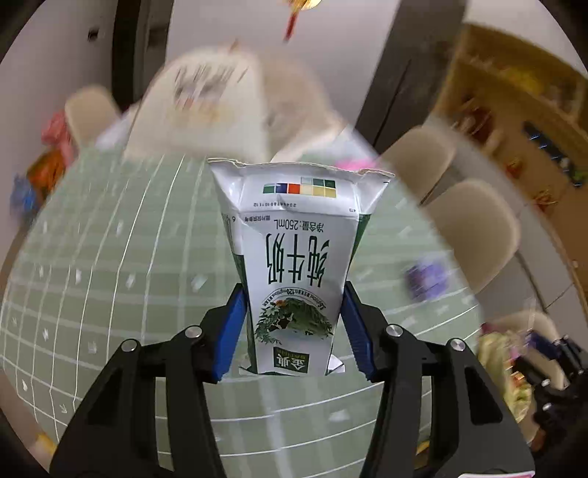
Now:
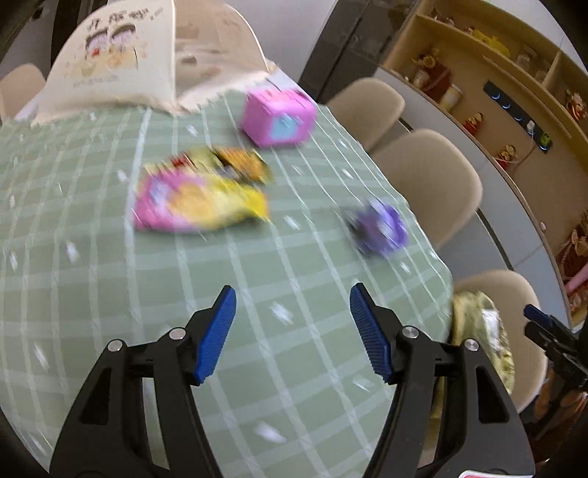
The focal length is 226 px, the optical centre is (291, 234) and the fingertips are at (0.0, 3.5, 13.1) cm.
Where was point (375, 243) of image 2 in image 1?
[422, 290]
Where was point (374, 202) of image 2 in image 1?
[425, 256]
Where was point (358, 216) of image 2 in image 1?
[410, 269]
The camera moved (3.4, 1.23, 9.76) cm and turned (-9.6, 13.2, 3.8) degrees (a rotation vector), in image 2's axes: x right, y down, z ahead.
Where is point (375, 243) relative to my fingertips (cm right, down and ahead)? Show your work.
Match in image 1: (422, 290)
Lens distortion: too large to triangulate
Estimated depth ≈ 26.4 cm
Right of the camera ≈ 10.3 cm
Down from the camera ≈ 1.1 cm
From the fingertips = (right, down, depth) − fingertips = (10.3, 1.1, 26.4) − (0.0, 3.5, 13.1) = (10.3, -2.4, 13.3) cm
Between the fingers? no
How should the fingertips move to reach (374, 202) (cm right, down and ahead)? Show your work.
Match in image 1: (425, 256)
Lens distortion: too large to triangulate
Estimated depth ≈ 26.4 cm
Right of the camera ≈ 10.2 cm
Down from the camera ≈ -4.0 cm
From the fingertips = (right, down, depth) − fingertips = (10.2, -4.0, 26.4) − (0.0, 3.5, 13.1) = (10.2, -7.5, 13.3) cm
Between the fingers? no
